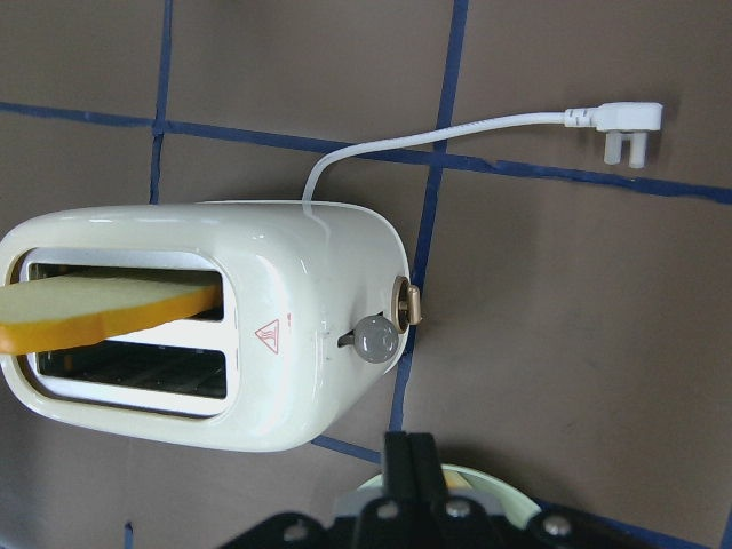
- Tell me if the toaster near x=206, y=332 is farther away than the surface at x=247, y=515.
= nope
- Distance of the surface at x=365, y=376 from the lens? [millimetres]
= 301
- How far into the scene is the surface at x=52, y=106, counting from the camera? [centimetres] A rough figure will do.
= 48
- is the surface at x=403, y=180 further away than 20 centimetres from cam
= yep
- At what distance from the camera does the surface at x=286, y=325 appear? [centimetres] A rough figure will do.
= 25
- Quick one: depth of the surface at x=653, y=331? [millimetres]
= 350
